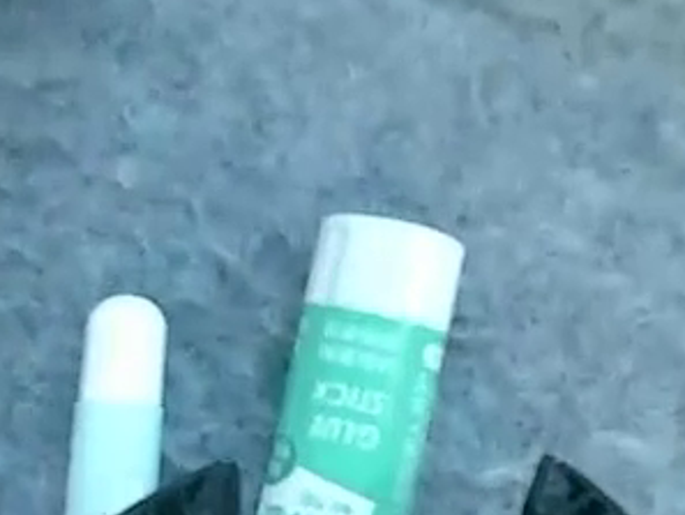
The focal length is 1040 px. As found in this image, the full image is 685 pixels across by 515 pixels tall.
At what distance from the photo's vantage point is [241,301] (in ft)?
0.493

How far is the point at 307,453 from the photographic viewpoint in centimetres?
12.9

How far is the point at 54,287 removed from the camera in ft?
0.501

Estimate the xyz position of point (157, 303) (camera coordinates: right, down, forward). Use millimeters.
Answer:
(-27, 7, 151)

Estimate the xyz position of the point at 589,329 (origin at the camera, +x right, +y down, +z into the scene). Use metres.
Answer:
(0.034, 0.010, 0.145)

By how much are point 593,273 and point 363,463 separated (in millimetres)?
44

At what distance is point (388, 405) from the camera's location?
0.129 meters

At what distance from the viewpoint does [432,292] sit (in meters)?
0.133

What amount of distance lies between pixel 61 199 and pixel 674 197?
0.292 ft

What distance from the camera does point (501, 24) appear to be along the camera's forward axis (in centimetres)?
15.3

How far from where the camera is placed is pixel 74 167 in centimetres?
15.5

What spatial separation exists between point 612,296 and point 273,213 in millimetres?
50

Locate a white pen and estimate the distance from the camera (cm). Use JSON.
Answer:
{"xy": [111, 409], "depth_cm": 14.1}

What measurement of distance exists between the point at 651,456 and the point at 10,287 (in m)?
0.095

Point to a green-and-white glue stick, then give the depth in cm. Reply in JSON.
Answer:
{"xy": [360, 389], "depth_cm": 12.9}

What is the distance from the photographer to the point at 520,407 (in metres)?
0.144
